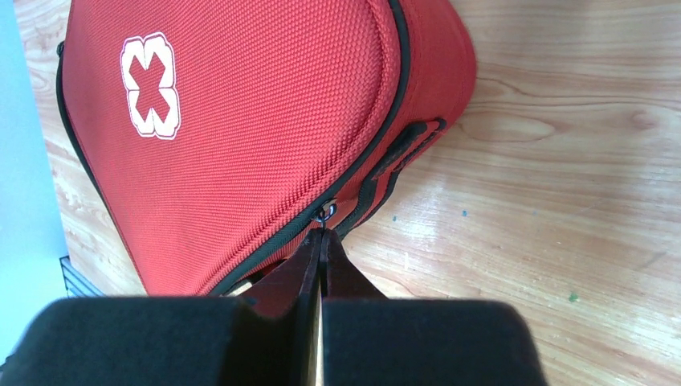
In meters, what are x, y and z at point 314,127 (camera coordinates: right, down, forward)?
(-0.008, -0.022, 0.119)

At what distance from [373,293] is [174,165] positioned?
144mm

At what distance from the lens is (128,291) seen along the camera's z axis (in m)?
0.549

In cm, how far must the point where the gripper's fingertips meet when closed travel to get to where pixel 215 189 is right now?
5.7

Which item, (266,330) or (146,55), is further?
(146,55)

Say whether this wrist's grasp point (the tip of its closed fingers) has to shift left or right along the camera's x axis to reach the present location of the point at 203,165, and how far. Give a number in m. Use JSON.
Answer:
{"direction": "left", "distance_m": 0.059}

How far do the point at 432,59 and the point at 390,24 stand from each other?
0.026 m

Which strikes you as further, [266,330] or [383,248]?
[383,248]

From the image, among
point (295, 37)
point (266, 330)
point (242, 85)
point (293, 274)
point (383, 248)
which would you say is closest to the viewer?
point (266, 330)

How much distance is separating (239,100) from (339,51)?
53 millimetres

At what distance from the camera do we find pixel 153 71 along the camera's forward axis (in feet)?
0.584

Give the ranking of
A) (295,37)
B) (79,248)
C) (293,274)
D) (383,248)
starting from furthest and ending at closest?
1. (79,248)
2. (383,248)
3. (295,37)
4. (293,274)

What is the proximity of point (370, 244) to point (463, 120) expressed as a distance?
0.341 feet

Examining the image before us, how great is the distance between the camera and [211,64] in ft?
0.484

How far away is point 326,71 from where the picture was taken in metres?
0.111

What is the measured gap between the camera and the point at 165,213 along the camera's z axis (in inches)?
7.80

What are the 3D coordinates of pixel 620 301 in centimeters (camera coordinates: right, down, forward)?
(13.4, 5.2, 16.2)

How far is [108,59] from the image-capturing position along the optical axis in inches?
8.19

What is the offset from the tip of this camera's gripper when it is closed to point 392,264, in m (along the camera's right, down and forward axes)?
(0.043, 0.030, 0.085)

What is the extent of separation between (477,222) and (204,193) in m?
0.147

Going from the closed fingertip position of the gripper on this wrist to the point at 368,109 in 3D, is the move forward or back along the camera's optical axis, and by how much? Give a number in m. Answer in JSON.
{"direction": "back", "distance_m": 0.041}

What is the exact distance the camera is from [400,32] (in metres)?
0.103

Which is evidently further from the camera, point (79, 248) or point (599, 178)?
point (79, 248)

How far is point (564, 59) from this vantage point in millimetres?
154

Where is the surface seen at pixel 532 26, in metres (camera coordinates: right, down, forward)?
(0.091, -0.076, 0.159)

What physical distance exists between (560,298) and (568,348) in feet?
0.091

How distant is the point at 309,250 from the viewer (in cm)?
11.6
